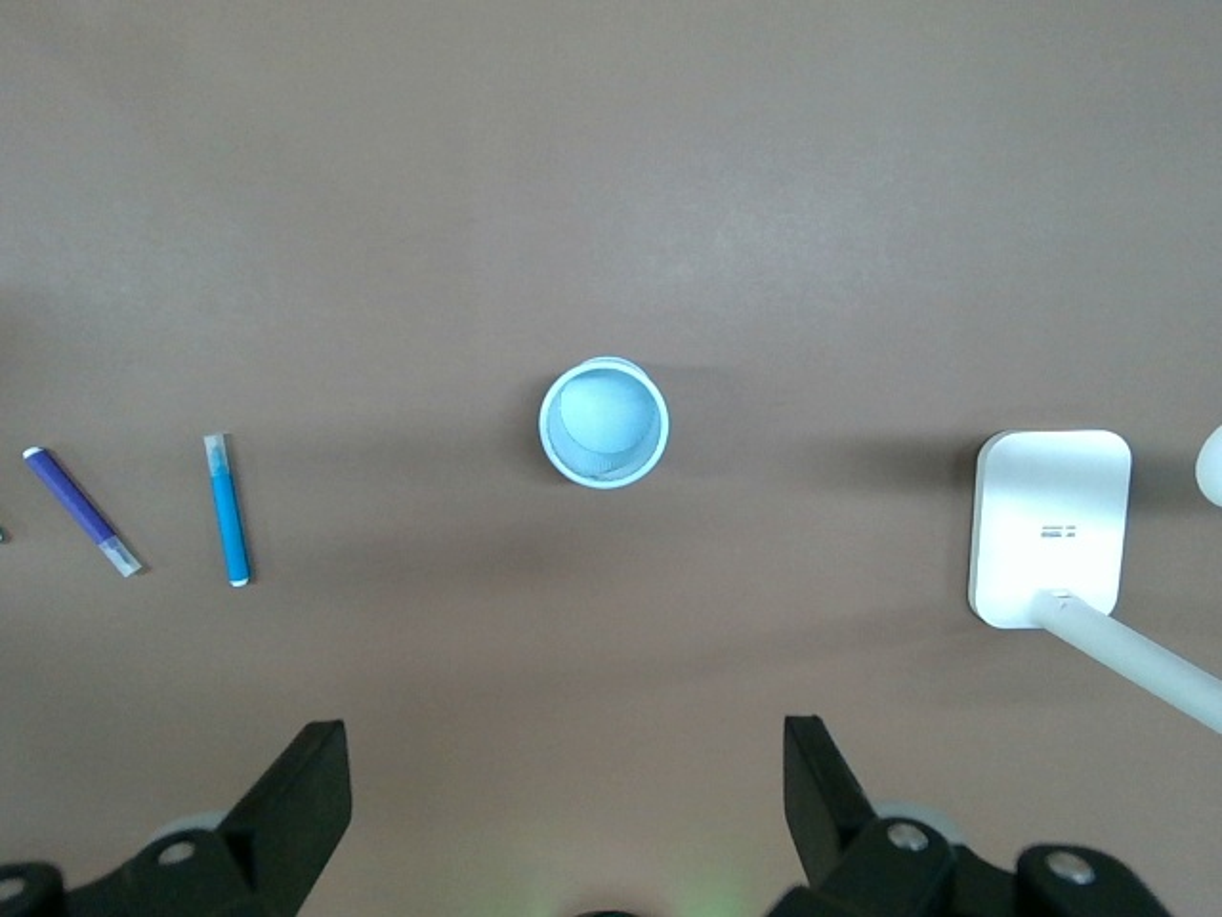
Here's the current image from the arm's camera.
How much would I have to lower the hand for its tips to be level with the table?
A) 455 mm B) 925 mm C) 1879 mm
A) 455 mm
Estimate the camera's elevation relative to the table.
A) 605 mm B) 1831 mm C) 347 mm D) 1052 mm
A) 605 mm
